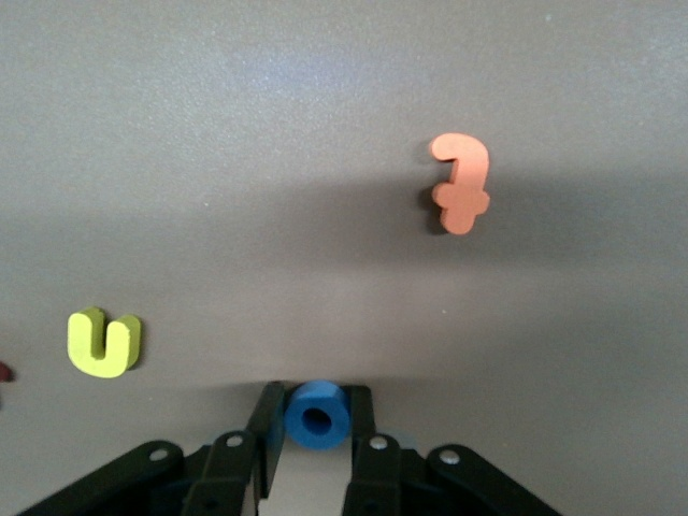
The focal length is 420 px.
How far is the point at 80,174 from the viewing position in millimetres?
145

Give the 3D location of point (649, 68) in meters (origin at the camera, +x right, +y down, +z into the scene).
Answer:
(0.092, -0.058, 0.125)

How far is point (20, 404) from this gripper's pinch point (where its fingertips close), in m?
0.123

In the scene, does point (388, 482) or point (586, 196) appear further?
point (586, 196)

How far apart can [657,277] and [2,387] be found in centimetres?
25.1

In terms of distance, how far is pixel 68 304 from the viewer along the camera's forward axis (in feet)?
0.514

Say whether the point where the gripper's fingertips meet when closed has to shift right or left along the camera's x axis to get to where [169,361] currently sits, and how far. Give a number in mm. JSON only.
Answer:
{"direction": "left", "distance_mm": 58}

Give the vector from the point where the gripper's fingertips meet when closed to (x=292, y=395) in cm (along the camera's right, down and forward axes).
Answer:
(-1.0, -0.8, -0.6)

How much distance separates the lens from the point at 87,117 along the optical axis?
140mm

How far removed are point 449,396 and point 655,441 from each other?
7.8 centimetres

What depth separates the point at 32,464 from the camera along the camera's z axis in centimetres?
17.6

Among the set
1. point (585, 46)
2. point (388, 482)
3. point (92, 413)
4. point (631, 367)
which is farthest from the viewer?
point (92, 413)

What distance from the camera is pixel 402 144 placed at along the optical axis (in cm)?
13.5

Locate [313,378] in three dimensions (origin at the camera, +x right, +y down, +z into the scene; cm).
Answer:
(-1.3, 4.5, 15.7)

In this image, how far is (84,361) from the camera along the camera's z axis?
0.152 meters

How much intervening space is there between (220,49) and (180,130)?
29 millimetres

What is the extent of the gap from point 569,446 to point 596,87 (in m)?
0.127

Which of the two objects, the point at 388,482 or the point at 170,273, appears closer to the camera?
the point at 388,482

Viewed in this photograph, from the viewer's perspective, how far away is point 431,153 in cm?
12.9

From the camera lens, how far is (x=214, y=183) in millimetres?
142

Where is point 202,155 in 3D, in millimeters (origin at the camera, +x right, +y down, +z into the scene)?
(-49, -35, 140)

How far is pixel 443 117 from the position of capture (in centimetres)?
13.2

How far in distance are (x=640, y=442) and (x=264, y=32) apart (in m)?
0.195

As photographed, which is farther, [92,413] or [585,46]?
[92,413]

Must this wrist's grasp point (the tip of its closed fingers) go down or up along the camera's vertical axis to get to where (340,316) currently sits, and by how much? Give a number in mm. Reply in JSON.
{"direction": "up", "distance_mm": 39}

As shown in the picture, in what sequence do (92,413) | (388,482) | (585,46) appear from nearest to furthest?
(388,482), (585,46), (92,413)

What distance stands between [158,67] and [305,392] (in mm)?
122
